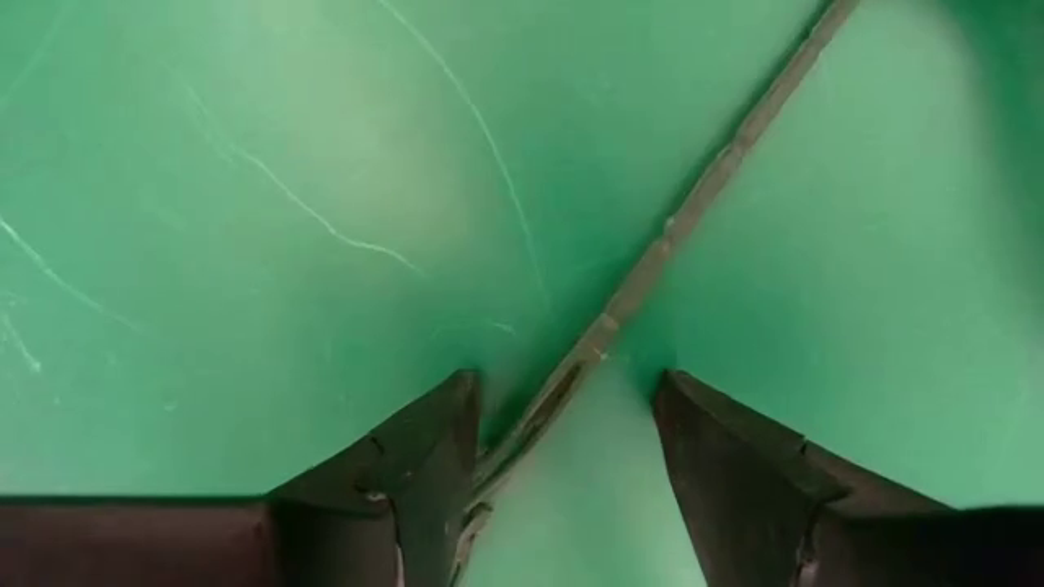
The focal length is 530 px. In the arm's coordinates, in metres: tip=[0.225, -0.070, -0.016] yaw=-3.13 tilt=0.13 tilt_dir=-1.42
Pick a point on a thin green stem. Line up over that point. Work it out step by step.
Thin green stem: pixel (702, 188)
Where the gripper would land: (575, 390)
Offset right in the picture ≈ 0.023 m
Offset up in the picture ≈ 0.041 m
Picture right, in the arm's axes = (cos(yaw), sin(yaw)) = (cos(-3.13), sin(-3.13)) = (-1.000, -0.012)
Picture up, in the arm's axes = (-sin(yaw), cos(yaw)) = (0.012, -1.000)
Move = offset right × picture right + offset up × picture up = 0.023 × (-1.000, -0.012) + 0.041 × (0.012, -1.000) = (-0.023, -0.041) m
Goal = tip + move = (0.225, -0.070) + (-0.023, -0.041) = (0.202, -0.111) m
Distance to move = √((-0.023)² + (-0.041)²) = 0.047 m
Already lined up (within 0.02 m)? 0.047 ≥ 0.02, so no
